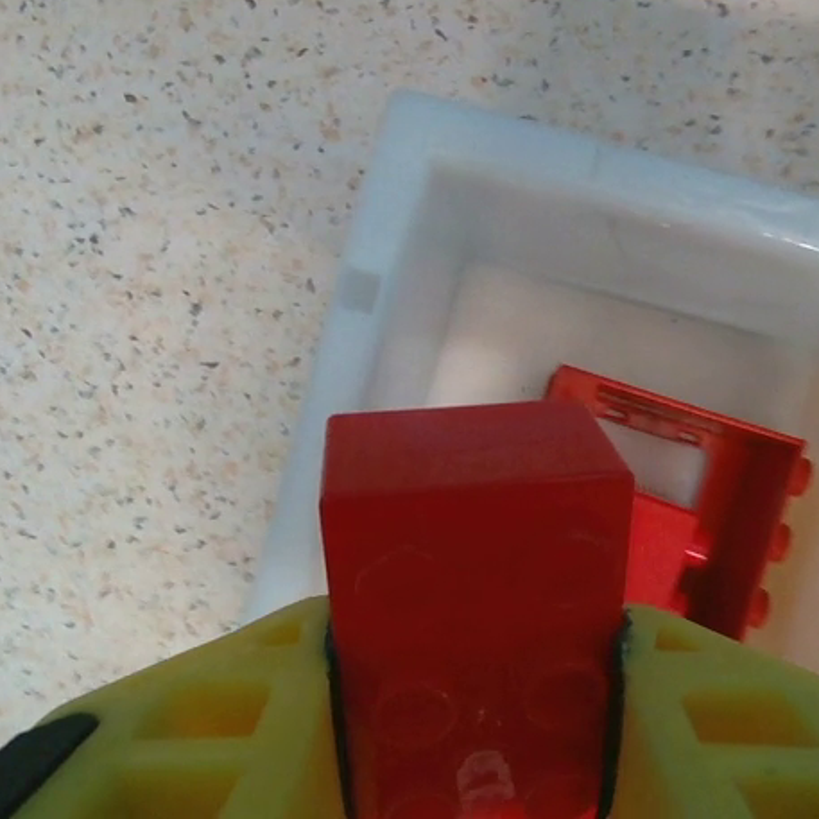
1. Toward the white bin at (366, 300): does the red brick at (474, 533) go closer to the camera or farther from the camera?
farther
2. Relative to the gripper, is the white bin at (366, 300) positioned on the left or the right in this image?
left
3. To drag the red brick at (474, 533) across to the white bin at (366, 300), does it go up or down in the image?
up
